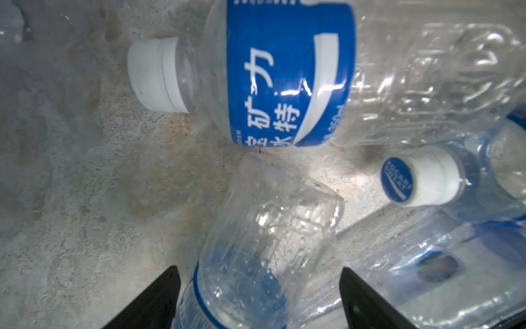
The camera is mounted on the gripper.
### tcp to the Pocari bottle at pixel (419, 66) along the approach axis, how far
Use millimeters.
13 mm

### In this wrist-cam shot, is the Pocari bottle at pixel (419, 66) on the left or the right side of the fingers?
Right

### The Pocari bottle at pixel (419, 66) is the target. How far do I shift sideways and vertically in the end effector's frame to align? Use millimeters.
59 mm right, 89 mm up

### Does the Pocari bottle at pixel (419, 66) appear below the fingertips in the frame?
No

